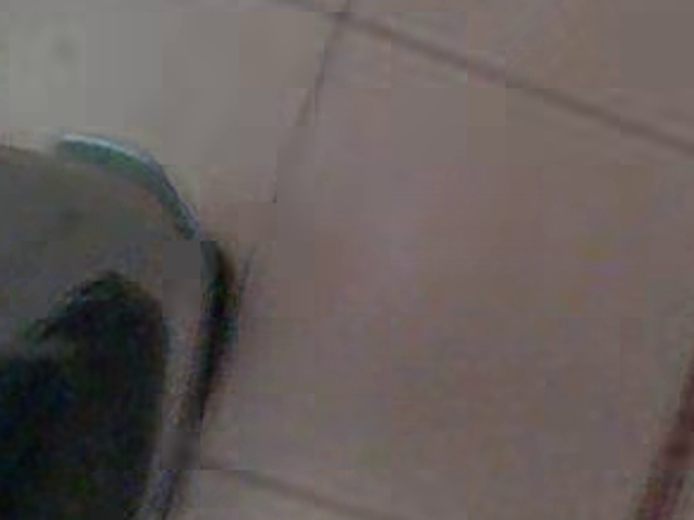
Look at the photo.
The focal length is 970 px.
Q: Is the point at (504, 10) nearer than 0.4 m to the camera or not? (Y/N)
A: N.
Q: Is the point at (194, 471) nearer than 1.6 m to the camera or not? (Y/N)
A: Y.
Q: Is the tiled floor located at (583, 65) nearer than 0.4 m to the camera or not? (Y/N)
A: N.
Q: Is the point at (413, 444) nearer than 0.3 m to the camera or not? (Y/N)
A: N.
